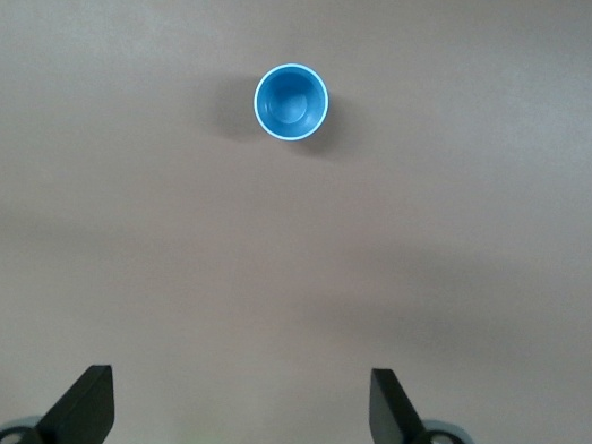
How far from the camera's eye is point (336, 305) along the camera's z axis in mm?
632

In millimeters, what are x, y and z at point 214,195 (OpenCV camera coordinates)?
(-111, -36, 590)

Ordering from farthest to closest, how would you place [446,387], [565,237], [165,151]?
[446,387] → [565,237] → [165,151]

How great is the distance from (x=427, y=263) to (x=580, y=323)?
24.4 cm

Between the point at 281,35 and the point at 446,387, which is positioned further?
the point at 446,387

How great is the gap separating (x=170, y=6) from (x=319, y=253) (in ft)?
1.223

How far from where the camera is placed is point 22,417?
0.664 meters

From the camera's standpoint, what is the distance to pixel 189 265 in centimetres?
61.2

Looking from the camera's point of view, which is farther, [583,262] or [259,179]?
[583,262]

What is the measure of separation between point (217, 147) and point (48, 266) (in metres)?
0.301

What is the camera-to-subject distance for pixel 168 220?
596 millimetres

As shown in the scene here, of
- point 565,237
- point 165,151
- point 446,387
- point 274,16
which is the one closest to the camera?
point 274,16

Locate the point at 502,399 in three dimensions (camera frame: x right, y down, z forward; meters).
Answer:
(0.310, 0.267, 0.674)

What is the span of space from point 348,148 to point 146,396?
1.565 feet

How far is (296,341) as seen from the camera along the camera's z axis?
0.644 m

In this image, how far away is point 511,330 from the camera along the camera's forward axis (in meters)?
0.647

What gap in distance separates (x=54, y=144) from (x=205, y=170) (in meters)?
0.205

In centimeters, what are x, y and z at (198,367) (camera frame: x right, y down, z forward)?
(-14.6, 21.8, 65.0)

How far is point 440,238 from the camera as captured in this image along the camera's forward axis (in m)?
0.612

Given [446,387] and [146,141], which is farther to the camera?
[446,387]

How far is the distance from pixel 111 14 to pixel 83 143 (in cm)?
16.8

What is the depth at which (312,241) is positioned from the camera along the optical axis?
23.96 inches

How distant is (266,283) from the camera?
62.1 centimetres
